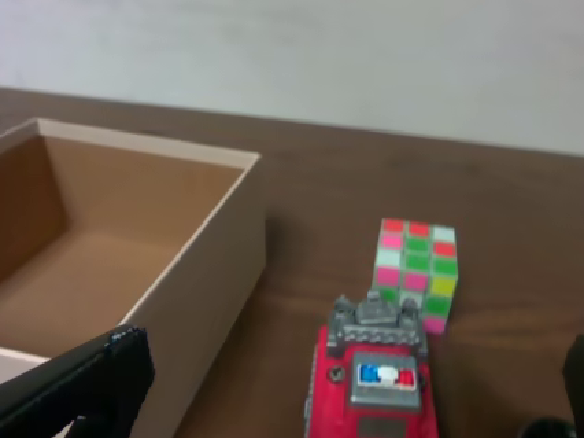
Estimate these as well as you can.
Turned upside down, would this picture show the toy on the gripper's left?
Answer: yes
If arms enter from the left and right edges of the photo and the nearer arm always does the grasp, should the left arm take the toy?
Answer: no
